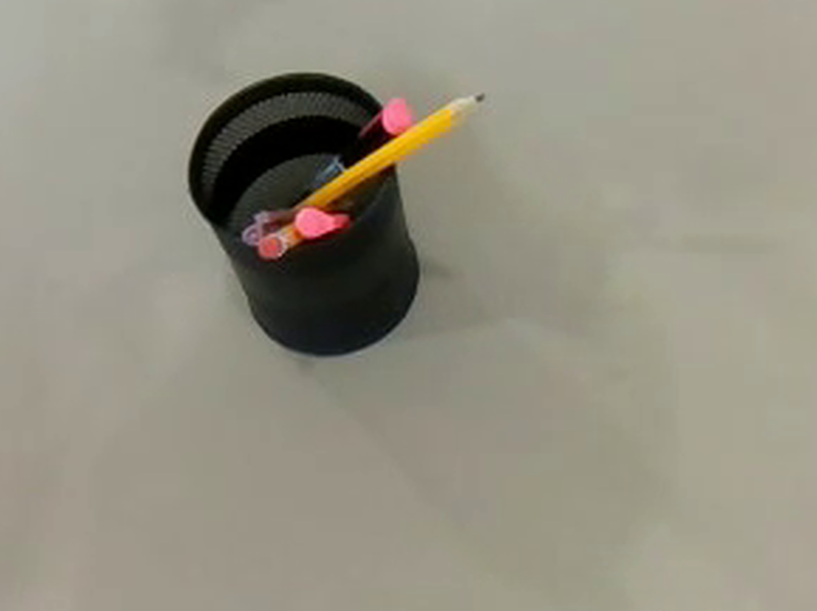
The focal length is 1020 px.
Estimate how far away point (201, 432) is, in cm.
45.9
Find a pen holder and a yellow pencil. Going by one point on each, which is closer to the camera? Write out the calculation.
Pen holder: pixel (333, 294), depth ≈ 41.5 cm
Yellow pencil: pixel (370, 167), depth ≈ 36.0 cm
Depths: 36.0 < 41.5
Closer: yellow pencil
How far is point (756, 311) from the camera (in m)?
0.444
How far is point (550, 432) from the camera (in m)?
0.436
